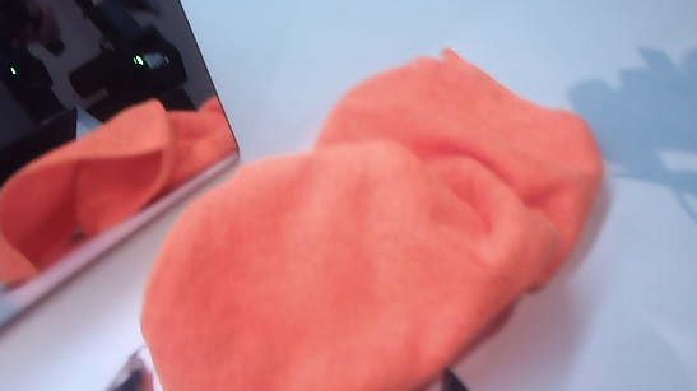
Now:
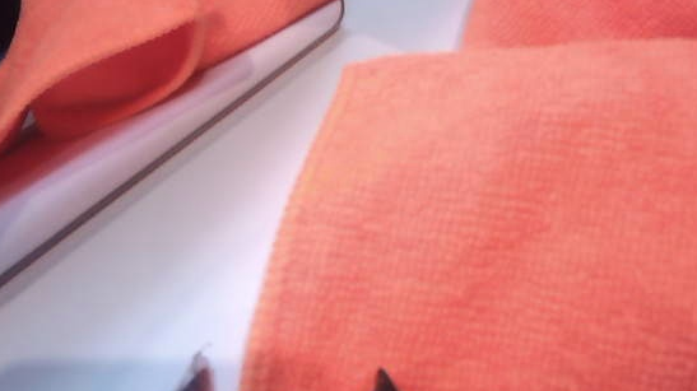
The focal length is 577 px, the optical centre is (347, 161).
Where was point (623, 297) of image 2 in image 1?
[313, 261]
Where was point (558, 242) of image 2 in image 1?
[290, 241]
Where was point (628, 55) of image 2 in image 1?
[335, 161]
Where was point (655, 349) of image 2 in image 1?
[322, 280]
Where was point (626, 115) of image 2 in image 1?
[324, 187]
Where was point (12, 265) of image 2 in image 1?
[60, 280]
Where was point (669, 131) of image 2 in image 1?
[342, 192]
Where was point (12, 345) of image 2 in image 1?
[58, 315]
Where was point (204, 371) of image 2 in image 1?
on the gripper
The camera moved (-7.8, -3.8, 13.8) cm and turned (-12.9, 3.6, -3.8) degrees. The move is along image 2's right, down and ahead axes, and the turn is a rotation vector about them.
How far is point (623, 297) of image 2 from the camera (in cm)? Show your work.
In image 1: (313, 261)
Lens distortion: small
Without the rotation = (313, 261) rotated by (12.9, -3.6, 3.8) degrees = (275, 127)
Disparity in x = 275 − 623 = -348 px
Pixels from centre = 275 − 347 = -72 px
Depth = (focal length × move right − pixels from centre × move ahead) ÷ disparity = (577 × (-7.8) − (-72) × 13.8) ÷ (-348) = (-4500.6 − (-993.6)) ÷ (-348) = -3507 ÷ (-348) = 10.1 cm
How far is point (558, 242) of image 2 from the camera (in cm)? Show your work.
In image 1: (290, 241)
Lens distortion: small
Without the rotation = (290, 241) rotated by (12.9, -3.6, 3.8) degrees = (252, 105)
Disparity in x = 252 − 558 = -306 px
Pixels from centre = 252 − 347 = -95 px
Depth = (focal length × move right − pixels from centre × move ahead) ÷ disparity = (577 × (-7.8) − (-95) × 13.8) ÷ (-306) = (-4500.6 − (-1311)) ÷ (-306) = -3189.6 ÷ (-306) = 10.4 cm
